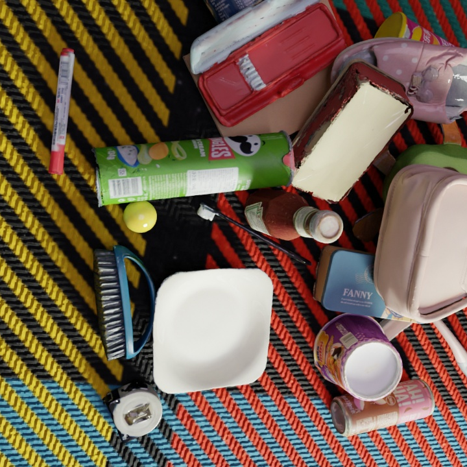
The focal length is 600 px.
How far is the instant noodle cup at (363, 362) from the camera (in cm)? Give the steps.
Opposite edges: (313, 358), (401, 358)
Actual size parallel to the image plane: about 12.1 cm
Size in pixels = 401 - 313 = 88 px
Distance from the camera = focal length * actual size / size in pixels = 600 * 12.1 / 88 = 82.5 cm
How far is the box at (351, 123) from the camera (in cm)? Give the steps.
Opposite edges: (390, 76), (298, 189)
Actual size parallel to the image plane: about 18.1 cm
Size in pixels = sqrt((390 - 298)^2 + (189 - 76)^2) = 146 px
Distance from the camera = focal length * actual size / size in pixels = 600 * 18.1 / 146 = 74.4 cm
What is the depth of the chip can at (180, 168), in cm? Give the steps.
Opposite edges: (95, 177), (291, 158)
Actual size parallel to the image plane: about 23.8 cm
Size in pixels = sqrt((291 - 95)^2 + (177 - 158)^2) = 197 px
Distance from the camera = focal length * actual size / size in pixels = 600 * 23.8 / 197 = 72.5 cm
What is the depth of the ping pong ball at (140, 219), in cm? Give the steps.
Opposite edges: (122, 217), (157, 217)
Actual size parallel to the image plane: about 4.2 cm
Size in pixels = 157 - 122 = 35 px
Distance from the camera = focal length * actual size / size in pixels = 600 * 4.2 / 35 = 72.0 cm
